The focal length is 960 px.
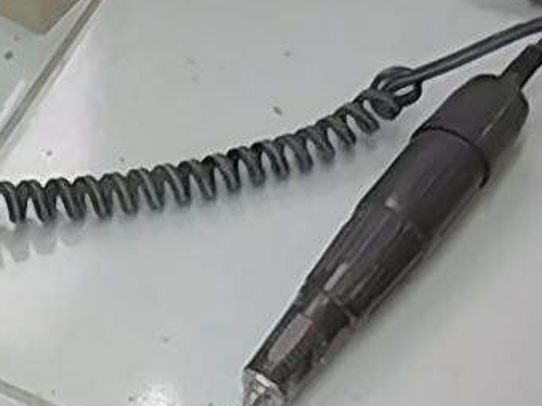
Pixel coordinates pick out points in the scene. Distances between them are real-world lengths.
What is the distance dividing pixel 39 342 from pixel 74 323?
0.042ft

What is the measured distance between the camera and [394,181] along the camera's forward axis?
325 mm

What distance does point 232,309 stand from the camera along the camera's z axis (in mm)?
318

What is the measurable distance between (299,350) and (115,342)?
59mm

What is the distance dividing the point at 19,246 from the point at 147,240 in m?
0.044

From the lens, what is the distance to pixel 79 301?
12.24 inches

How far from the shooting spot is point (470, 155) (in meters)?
0.333

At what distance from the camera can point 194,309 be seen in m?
0.315

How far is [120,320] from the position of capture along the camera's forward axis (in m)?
0.310

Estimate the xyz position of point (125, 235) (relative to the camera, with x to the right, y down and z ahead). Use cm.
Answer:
(-5.0, 1.1, 32.6)

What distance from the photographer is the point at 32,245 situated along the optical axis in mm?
318

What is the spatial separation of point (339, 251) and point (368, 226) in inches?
0.50

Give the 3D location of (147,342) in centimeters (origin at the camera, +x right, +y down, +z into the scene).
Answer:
(-4.0, 4.5, 30.7)

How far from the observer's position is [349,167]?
1.168ft

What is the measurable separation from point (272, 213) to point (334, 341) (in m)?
0.059

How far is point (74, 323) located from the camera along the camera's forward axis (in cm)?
30.7

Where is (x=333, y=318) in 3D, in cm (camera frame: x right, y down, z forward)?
(1.8, 3.5, 29.7)
